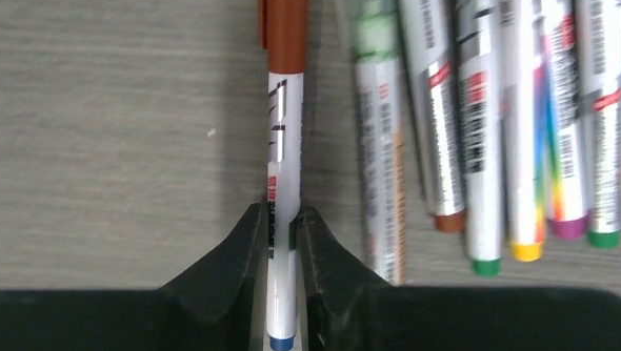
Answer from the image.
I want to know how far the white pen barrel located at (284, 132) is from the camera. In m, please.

~0.131m

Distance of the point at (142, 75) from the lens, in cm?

~13.6cm

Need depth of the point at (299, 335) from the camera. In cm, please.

~17.1cm

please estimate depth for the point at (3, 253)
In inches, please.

~6.4in

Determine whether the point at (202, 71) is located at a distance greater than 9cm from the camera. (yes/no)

Yes

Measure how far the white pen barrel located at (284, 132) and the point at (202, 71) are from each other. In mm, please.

~32mm

